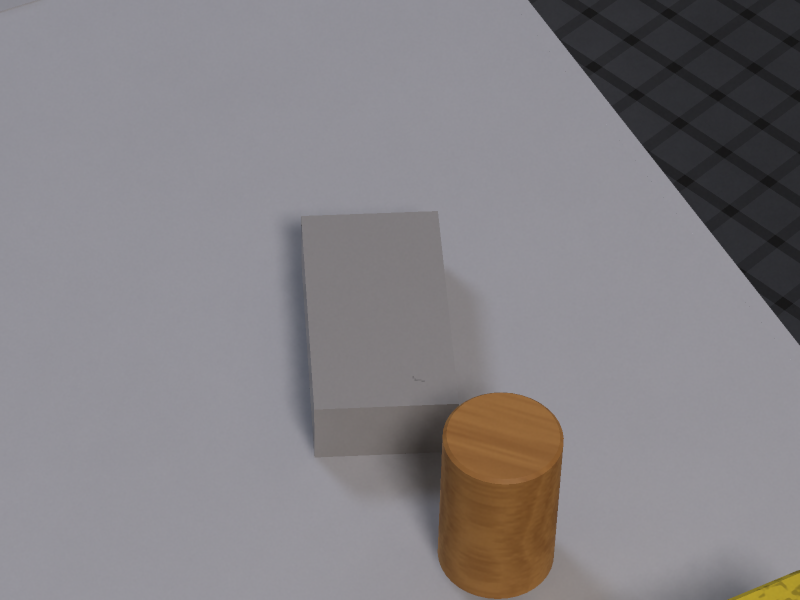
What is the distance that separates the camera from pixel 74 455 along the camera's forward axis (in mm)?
668

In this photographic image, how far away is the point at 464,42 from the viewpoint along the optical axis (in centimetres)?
75.8

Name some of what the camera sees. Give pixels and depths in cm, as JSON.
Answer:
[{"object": "block", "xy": [377, 333], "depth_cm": 67.2}]

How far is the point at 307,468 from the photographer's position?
666 mm

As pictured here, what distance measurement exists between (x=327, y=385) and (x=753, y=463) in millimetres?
92

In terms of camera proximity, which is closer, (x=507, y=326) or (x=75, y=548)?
(x=75, y=548)

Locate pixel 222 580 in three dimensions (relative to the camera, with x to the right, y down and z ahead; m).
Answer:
(-0.036, 0.057, 0.646)

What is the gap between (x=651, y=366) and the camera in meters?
0.688

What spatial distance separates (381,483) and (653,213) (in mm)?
102

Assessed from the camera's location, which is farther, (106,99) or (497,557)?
(106,99)

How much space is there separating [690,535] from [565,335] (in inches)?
2.39

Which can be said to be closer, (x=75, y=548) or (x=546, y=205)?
(x=75, y=548)

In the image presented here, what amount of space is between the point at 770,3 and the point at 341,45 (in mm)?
1815

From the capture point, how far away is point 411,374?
0.664 meters

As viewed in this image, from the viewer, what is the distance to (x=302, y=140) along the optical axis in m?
0.734

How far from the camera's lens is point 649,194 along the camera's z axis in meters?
0.724

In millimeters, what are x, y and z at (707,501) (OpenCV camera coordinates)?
(64, 42, 662)

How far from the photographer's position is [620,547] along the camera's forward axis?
0.653 m
